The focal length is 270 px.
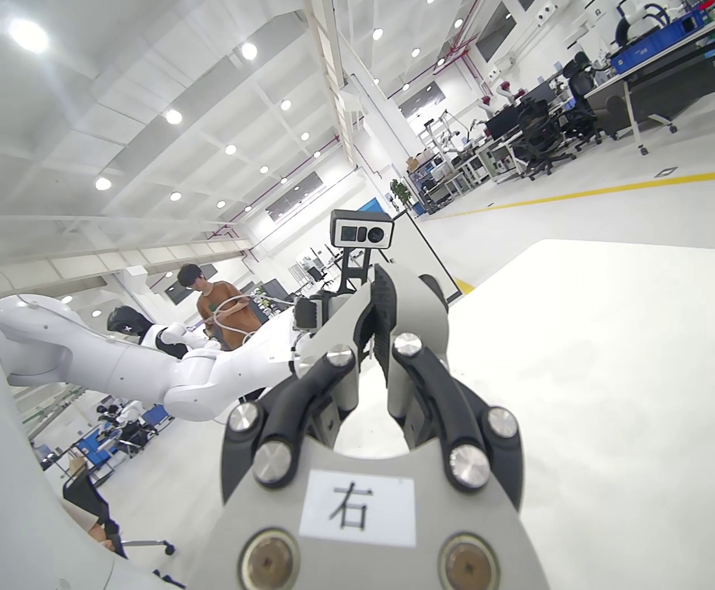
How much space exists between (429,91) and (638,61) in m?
4.743

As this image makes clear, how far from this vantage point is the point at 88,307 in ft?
13.495

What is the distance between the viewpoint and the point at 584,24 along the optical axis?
9.842 ft

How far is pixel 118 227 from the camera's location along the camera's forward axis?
3.996 meters

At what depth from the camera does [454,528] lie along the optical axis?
5.1cm

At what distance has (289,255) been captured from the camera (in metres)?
6.169

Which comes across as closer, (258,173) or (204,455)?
(204,455)

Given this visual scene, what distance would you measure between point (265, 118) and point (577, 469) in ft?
17.886

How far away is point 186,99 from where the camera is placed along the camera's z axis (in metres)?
3.219

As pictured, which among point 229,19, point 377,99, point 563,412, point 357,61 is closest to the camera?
point 563,412

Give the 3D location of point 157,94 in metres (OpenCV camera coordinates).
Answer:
(-2.443, -2.137, 2.810)

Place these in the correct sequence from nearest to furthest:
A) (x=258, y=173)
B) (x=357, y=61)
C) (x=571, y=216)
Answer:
(x=571, y=216) → (x=357, y=61) → (x=258, y=173)

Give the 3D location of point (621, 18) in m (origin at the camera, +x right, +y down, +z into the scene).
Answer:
(2.586, -2.705, 2.436)

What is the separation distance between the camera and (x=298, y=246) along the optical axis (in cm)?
615.8

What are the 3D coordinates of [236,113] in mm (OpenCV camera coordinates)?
(-2022, -2543, 3894)

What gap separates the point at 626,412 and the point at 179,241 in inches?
267.10

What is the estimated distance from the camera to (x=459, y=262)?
303.3 centimetres

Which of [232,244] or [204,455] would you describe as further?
[232,244]

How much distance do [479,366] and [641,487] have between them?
235mm

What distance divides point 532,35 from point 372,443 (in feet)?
23.786

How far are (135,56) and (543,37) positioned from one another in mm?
6430

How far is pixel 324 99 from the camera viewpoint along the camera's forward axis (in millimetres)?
5038

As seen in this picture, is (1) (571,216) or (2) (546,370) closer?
(2) (546,370)
